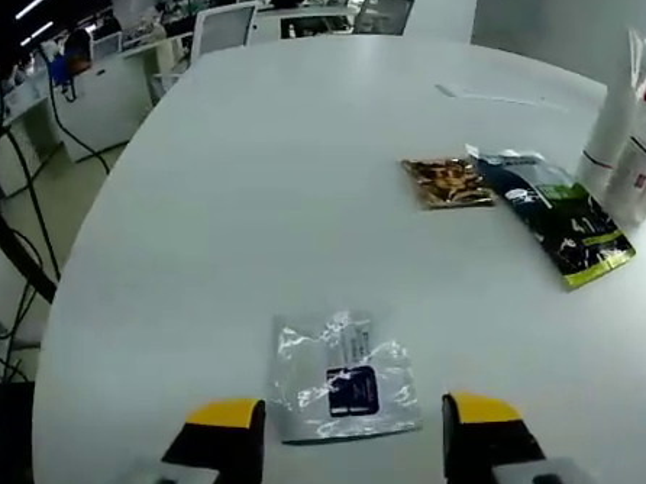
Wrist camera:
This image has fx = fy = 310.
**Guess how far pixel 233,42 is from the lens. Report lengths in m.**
Around 1.388 meters.

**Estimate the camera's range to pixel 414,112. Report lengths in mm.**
Around 328 millimeters.

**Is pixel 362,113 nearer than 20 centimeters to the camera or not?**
No.

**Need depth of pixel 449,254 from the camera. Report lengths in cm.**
Around 17.7 centimeters.

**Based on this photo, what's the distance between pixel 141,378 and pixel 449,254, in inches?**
Around 7.7 inches.

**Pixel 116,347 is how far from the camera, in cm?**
Around 14.4 centimeters.

